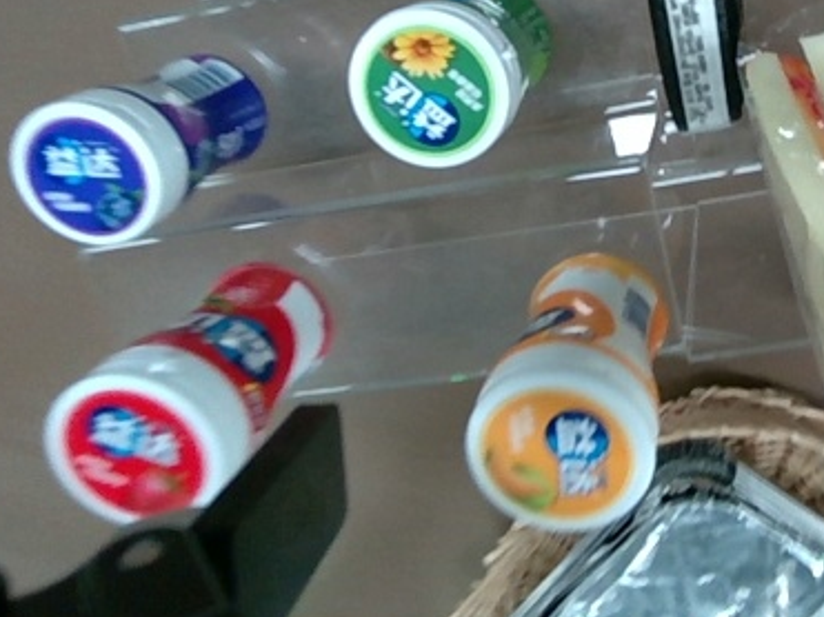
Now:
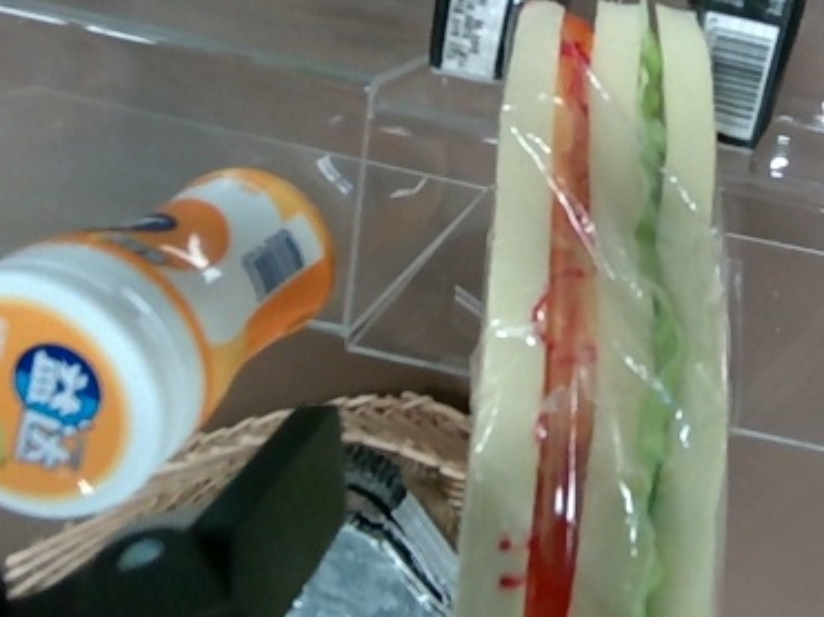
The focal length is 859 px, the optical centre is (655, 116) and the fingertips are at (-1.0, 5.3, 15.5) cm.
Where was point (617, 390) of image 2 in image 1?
out of view
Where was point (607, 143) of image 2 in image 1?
out of view
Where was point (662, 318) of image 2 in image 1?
out of view
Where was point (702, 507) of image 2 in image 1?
out of view
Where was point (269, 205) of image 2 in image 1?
[610, 275]
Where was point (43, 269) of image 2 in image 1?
[535, 366]
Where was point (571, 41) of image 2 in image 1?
[795, 75]
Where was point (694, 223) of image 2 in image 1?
out of view
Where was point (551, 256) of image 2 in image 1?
out of view
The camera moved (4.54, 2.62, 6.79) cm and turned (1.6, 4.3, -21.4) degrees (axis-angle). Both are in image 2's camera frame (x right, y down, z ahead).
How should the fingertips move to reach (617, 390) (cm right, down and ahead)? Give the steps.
In image 1: out of view, so can't triangulate
Estimated depth ≈ 16.7 cm
Right of the camera = (x − centre x) × depth / focal length = (617 − 655) × 16.7 / 859 = -0.7 cm
Down from the camera = (y − centre y) × depth / focal length = (390 − 116) × 16.7 / 859 = 5.3 cm
From the fingertips = (right, down, depth) − fingertips = (-0.7, 5.3, 16.7) − (-1.0, 5.3, 15.5) = (0.3, 0.0, 1.2) cm
Between the fingers? maybe
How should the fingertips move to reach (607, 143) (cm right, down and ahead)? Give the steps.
In image 1: out of view, so can't triangulate
Estimated depth ≈ 19.4 cm
Right of the camera = (x − centre x) × depth / focal length = (607 − 655) × 19.4 / 859 = -1.1 cm
Down from the camera = (y − centre y) × depth / focal length = (143 − 116) × 19.4 / 859 = 0.6 cm
From the fingertips = (right, down, depth) − fingertips = (-1.1, 0.6, 19.4) − (-1.0, 5.3, 15.5) = (-0.1, -4.7, 3.9) cm
Between the fingers? no
